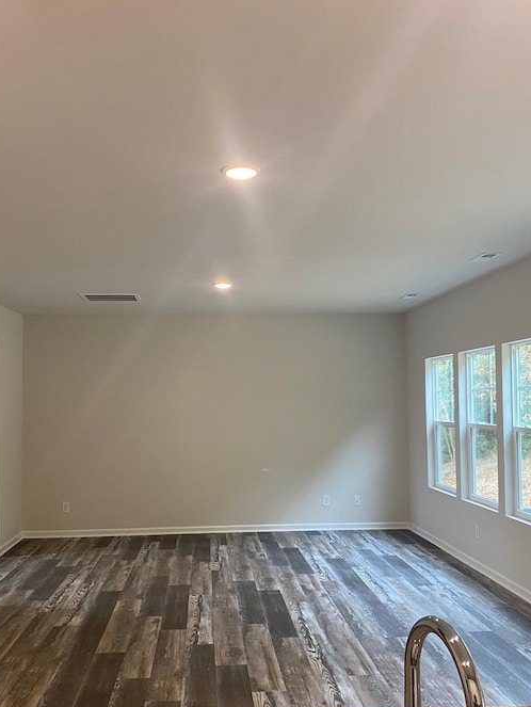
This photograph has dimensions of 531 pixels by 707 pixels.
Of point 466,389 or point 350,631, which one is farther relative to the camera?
point 466,389

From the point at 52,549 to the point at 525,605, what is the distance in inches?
181

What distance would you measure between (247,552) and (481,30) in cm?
533

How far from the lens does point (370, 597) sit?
468cm

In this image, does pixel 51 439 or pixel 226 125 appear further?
pixel 51 439

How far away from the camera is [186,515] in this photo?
7.11 meters

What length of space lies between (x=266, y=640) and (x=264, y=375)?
385 cm

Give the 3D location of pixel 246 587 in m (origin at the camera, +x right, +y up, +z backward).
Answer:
(-0.16, -1.97, -4.97)

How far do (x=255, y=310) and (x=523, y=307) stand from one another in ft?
10.4

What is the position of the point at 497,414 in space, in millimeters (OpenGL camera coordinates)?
(1952, -518, -5139)

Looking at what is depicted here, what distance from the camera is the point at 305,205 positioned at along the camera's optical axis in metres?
3.30

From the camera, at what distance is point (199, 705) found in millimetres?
2943

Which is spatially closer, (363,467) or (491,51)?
(491,51)

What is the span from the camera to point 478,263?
484 cm

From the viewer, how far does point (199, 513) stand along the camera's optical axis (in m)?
7.12

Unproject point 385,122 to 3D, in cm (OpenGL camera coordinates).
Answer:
(45, 86, -233)

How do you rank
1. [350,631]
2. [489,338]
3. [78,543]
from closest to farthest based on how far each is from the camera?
[350,631] → [489,338] → [78,543]

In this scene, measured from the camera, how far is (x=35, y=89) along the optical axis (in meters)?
2.01

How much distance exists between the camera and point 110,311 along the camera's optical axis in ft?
22.7

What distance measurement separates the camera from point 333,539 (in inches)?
265

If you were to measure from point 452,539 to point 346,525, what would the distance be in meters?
1.53

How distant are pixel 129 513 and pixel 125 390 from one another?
146cm

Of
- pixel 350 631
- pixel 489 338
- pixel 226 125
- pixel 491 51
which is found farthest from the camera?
pixel 489 338
